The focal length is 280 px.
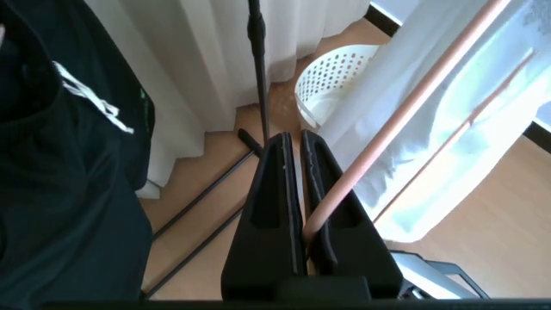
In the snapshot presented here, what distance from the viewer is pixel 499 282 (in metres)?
1.103

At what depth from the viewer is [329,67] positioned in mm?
1188

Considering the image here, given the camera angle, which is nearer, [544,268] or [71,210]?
[71,210]

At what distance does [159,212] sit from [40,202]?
97.2 centimetres

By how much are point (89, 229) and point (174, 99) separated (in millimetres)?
659

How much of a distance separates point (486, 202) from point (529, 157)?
1.099 feet

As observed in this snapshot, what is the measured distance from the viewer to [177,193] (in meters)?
1.233

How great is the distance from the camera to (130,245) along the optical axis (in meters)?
0.504

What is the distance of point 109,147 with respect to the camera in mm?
441

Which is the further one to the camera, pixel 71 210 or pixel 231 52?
pixel 231 52

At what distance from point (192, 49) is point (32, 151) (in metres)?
0.617

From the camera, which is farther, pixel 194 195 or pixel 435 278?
pixel 194 195

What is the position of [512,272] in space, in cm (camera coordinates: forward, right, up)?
(111.4, 96.5, -48.0)

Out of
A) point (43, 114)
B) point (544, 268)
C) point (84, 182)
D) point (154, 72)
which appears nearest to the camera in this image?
point (43, 114)

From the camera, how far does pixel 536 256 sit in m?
1.136

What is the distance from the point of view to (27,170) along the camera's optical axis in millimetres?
270

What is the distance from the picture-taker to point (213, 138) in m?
1.344

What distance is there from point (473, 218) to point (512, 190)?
0.781 feet

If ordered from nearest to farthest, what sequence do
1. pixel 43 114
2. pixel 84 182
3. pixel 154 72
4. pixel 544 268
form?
pixel 43 114, pixel 84 182, pixel 154 72, pixel 544 268

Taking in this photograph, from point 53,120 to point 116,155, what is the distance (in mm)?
170

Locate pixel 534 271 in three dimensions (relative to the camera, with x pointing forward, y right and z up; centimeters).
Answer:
(111.2, 104.8, -47.5)

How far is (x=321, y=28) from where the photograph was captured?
1.314m

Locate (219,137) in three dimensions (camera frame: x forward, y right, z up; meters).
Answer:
(1.344, -0.258, 0.081)
